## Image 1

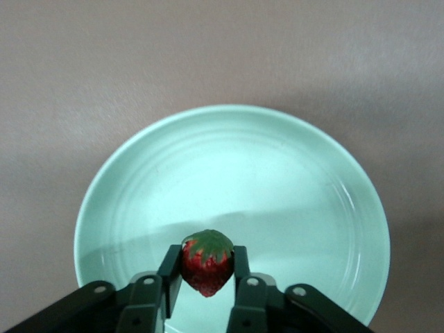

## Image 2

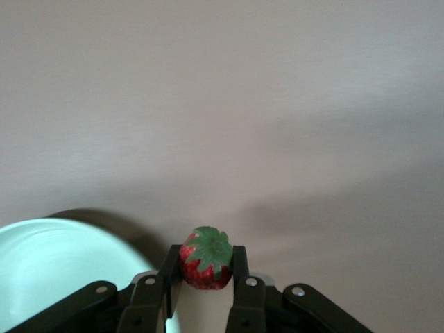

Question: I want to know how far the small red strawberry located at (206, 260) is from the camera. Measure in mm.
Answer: 133

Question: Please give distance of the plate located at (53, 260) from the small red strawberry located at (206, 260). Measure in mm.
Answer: 176

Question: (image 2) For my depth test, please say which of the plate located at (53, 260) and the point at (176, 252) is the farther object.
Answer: plate located at (53, 260)

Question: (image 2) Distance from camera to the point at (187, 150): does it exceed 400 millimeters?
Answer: no

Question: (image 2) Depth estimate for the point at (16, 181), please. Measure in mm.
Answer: 233

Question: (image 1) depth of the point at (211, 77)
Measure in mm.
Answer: 172

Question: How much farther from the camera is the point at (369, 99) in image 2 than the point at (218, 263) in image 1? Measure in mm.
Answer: 69

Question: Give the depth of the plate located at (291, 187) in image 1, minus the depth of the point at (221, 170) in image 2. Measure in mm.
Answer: -42

